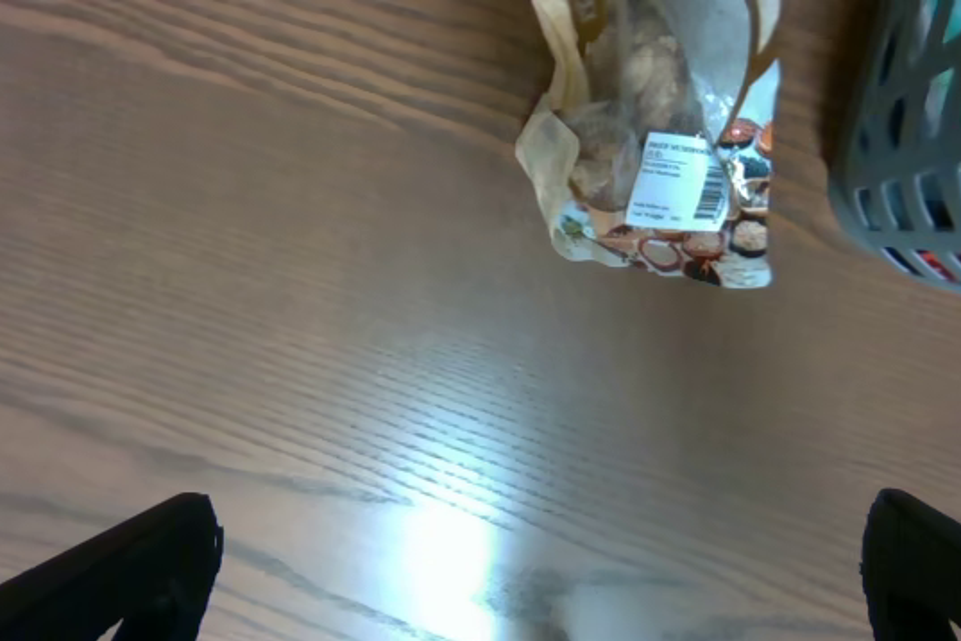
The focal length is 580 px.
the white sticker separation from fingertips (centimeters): 20.1
